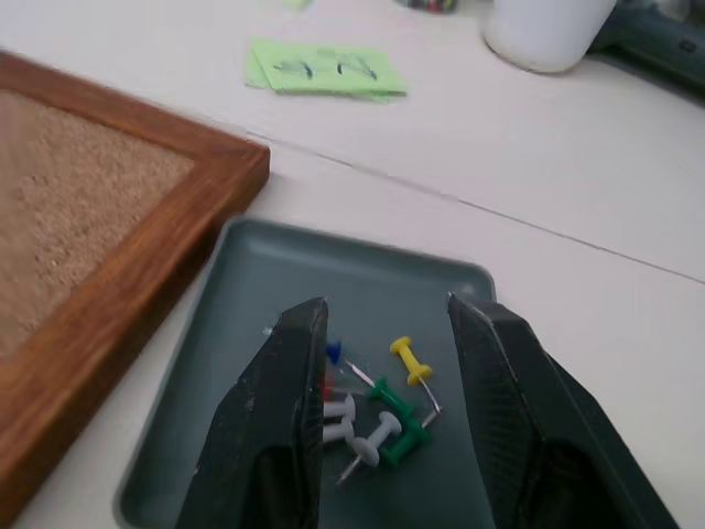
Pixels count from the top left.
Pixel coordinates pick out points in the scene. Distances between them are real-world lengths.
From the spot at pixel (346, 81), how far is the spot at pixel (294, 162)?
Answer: 8 cm or so.
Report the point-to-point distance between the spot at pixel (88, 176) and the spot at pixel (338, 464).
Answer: Just about 12 cm.
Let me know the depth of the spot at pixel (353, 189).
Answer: I'd estimate 19 cm.
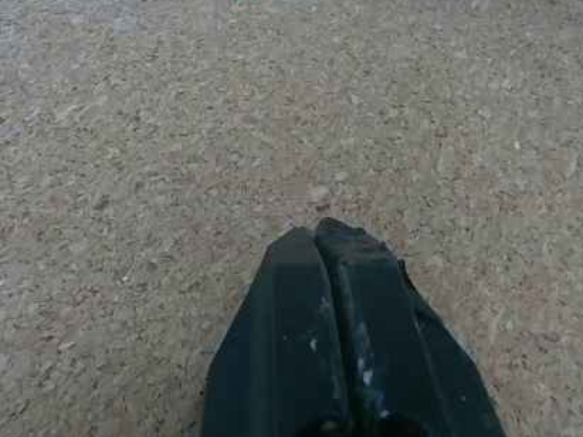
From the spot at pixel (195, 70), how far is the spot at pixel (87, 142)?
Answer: 3 cm or so.
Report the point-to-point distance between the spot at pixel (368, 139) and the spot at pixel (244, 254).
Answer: Just about 4 cm.
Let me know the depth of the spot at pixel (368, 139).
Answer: I'd estimate 13 cm.
